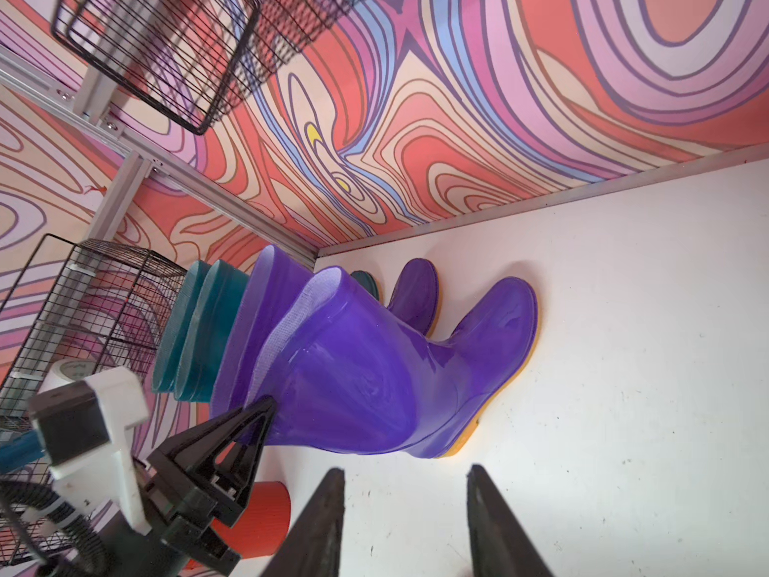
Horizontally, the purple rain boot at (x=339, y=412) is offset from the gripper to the left.
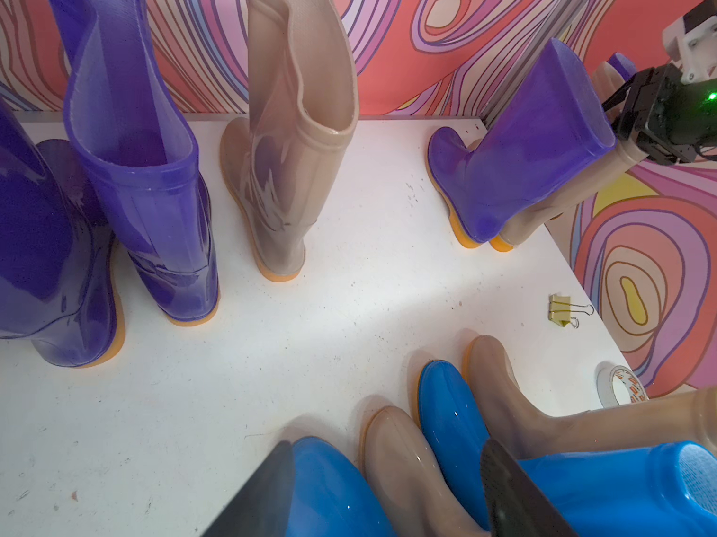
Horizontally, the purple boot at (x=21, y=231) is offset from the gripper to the left.
